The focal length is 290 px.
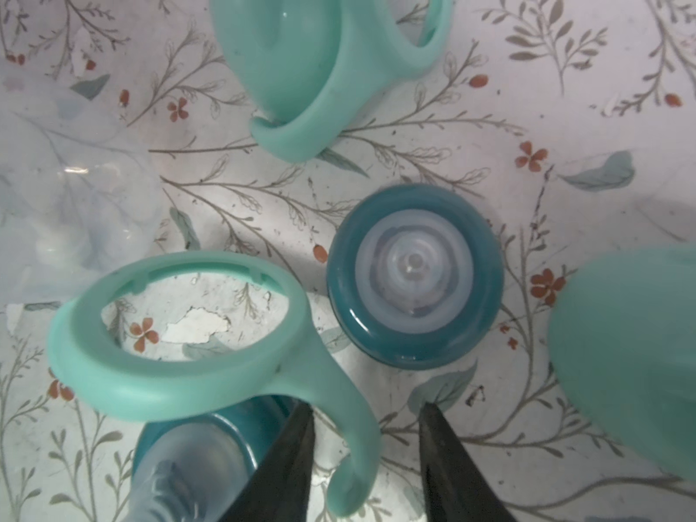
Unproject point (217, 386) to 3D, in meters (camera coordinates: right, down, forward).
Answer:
(-0.032, 0.029, 0.075)

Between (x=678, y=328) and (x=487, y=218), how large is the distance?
6.4 centimetres

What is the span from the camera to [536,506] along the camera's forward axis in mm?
106

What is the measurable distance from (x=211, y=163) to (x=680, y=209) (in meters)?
0.20

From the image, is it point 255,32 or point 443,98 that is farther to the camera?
point 443,98

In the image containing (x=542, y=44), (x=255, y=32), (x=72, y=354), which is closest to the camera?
(x=72, y=354)

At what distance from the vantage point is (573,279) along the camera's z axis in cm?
10.7

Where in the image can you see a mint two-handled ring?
[179, 325]

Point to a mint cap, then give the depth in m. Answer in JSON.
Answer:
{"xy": [675, 362], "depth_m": 0.067}

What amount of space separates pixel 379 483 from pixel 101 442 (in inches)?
5.07

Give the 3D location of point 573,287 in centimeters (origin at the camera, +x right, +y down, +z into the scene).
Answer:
(8.4, 0.9, 10.4)

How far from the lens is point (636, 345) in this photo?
74 millimetres

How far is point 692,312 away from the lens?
0.07 meters

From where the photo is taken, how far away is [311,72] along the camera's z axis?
0.10 meters

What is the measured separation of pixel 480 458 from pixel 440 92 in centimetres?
14.2

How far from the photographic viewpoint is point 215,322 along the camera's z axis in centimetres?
13.7

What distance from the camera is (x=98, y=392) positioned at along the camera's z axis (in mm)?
72

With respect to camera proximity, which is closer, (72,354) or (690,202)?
(72,354)

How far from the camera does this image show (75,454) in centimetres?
14.5
